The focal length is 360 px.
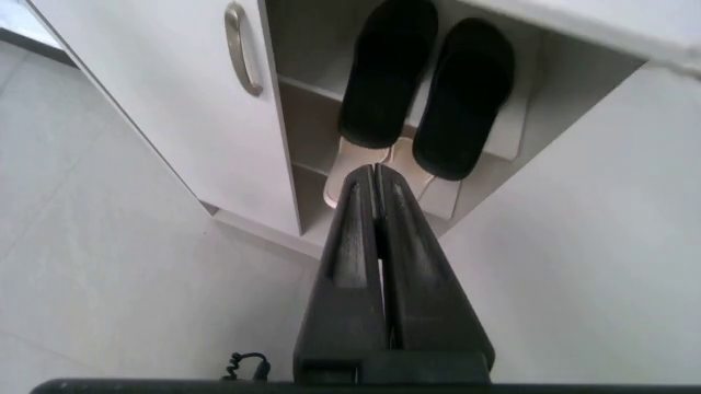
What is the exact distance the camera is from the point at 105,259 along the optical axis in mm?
993

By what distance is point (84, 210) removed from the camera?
1025 mm

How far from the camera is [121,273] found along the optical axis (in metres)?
0.989

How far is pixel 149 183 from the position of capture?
105.6 cm

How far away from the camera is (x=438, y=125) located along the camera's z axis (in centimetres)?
45.5

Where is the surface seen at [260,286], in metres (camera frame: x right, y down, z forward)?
(-0.240, 0.248, 0.969)

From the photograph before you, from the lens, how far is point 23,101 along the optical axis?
45.25 inches

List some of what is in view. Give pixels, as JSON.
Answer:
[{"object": "black slippers", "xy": [466, 93]}]

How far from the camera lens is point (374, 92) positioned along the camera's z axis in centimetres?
46.8

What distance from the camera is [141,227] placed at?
100.7cm

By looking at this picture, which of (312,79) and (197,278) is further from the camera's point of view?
(197,278)

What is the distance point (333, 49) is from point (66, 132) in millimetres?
1060

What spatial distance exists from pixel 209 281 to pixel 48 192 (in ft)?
1.859

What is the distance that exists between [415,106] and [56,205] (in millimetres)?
1096

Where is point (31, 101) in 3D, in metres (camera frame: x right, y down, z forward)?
(-1.023, -0.302, 1.147)

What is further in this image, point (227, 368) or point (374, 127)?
point (227, 368)

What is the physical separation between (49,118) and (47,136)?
62mm
